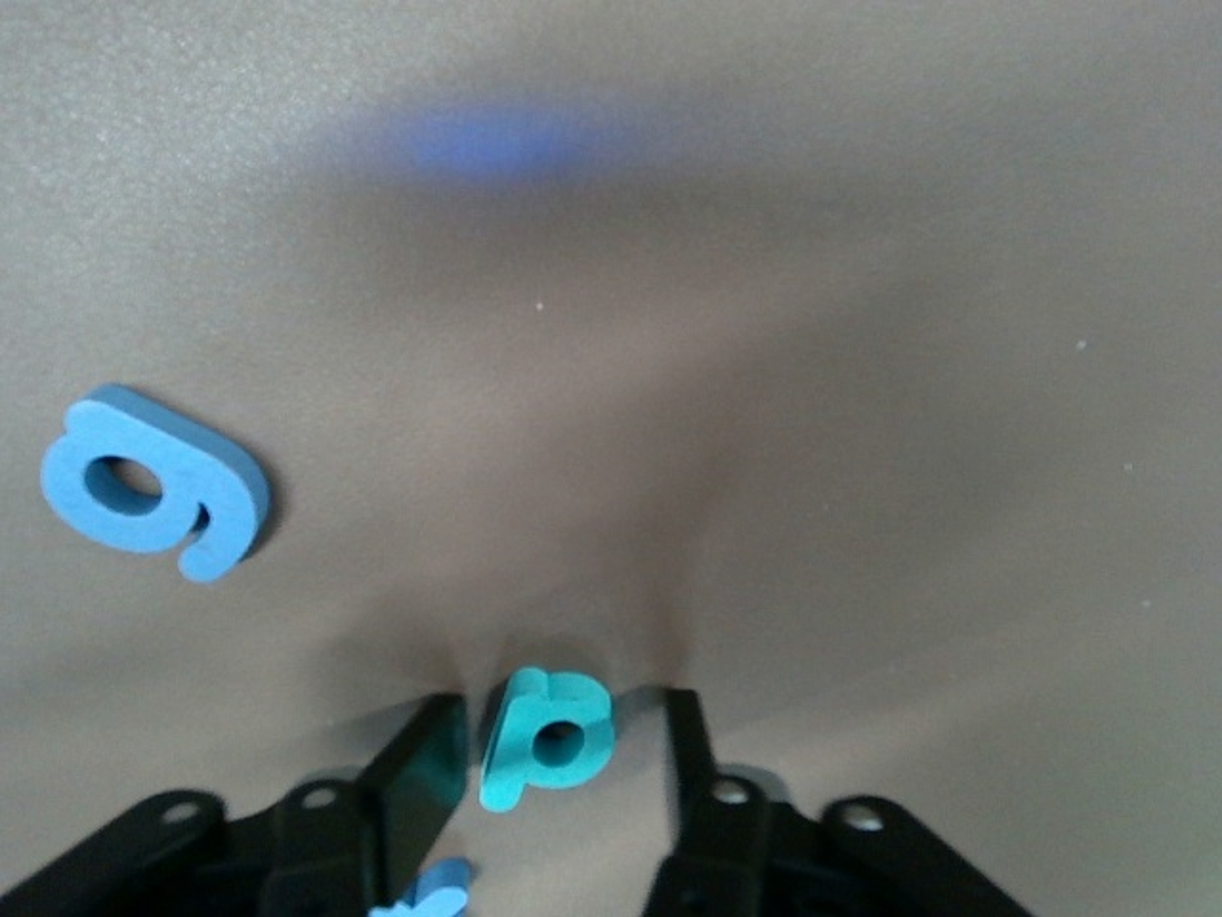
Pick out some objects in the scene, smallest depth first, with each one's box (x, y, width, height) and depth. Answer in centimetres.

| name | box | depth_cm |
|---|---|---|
| blue foam letter | [42, 384, 227, 199] | 12.1 |
| blue foam letter | [479, 667, 136, 145] | 15.8 |

